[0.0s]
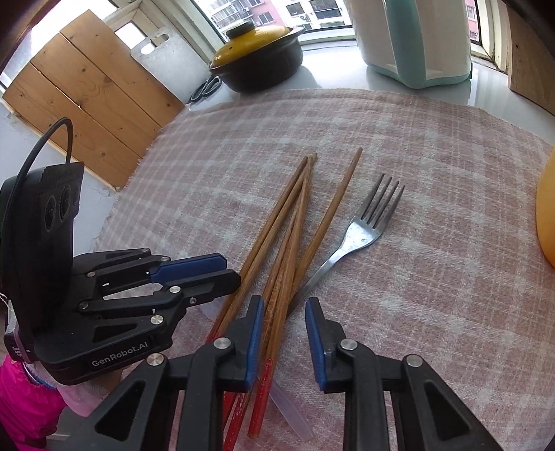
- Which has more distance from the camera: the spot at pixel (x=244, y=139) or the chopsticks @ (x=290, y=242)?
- the spot at pixel (x=244, y=139)
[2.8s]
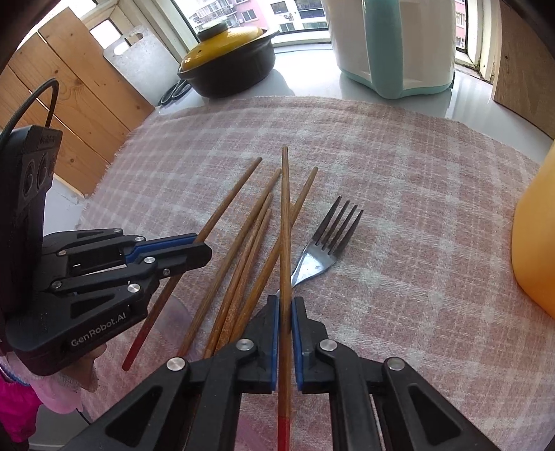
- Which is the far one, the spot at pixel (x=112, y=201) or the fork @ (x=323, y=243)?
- the spot at pixel (x=112, y=201)
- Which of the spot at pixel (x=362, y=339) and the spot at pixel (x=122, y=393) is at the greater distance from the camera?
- the spot at pixel (x=122, y=393)
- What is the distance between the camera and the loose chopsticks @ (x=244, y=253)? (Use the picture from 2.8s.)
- 16.4 centimetres
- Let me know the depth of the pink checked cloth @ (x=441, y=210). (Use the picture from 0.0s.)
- 12.9 centimetres
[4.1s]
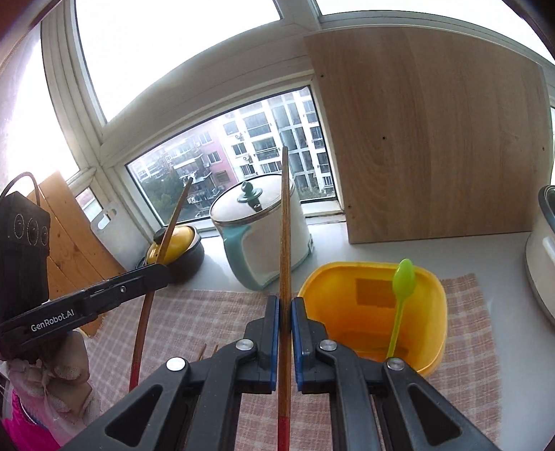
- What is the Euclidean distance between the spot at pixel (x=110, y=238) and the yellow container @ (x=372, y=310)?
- 74.6 centimetres
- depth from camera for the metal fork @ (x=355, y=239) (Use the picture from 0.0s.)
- 14.8 centimetres
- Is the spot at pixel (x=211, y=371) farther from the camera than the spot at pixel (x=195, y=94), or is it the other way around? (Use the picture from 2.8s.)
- the spot at pixel (x=195, y=94)
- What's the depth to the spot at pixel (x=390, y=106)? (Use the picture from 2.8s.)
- 19.5 centimetres
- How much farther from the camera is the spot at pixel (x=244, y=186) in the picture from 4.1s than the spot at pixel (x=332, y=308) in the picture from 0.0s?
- 25.7 centimetres
